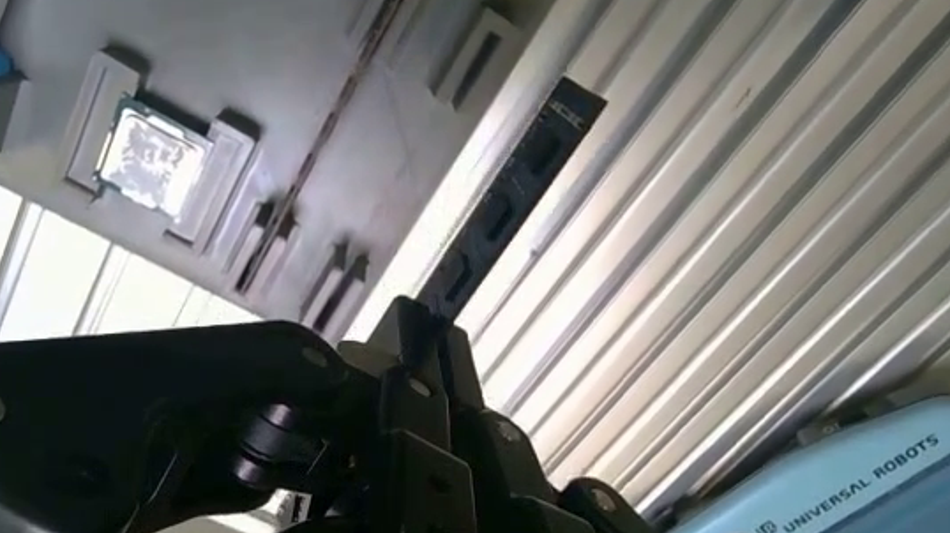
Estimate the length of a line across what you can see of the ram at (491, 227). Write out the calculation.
Real size ≈ 5.4 cm
Endpoints: (436, 311), (585, 88)
Size in the image = sqrt((585 - 436)^2 + (311 - 88)^2) = 268 px
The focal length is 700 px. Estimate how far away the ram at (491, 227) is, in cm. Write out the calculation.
Depth = focal length * real size / size in the image = 700 * 5.4 / 268 = 14.1 cm
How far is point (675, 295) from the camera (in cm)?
32.0
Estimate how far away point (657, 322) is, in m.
0.327
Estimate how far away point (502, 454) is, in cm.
11.4
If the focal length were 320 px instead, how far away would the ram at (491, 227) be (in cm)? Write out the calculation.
Depth = focal length * real size / size in the image = 320 * 5.4 / 268 = 6.4 cm
